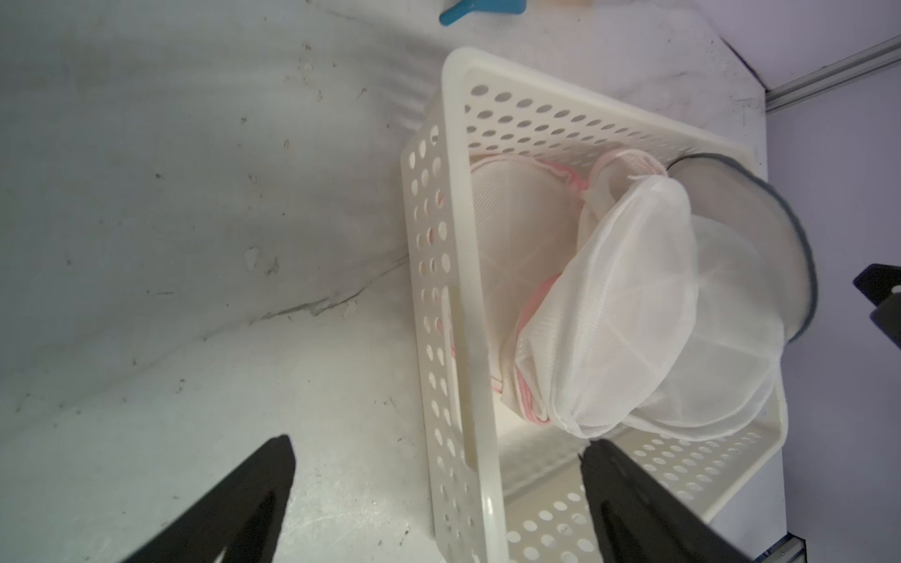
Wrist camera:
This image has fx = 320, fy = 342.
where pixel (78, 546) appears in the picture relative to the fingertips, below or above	below
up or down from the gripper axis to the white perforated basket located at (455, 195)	up
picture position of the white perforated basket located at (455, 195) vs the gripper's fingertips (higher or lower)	higher
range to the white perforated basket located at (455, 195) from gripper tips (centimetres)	8.9
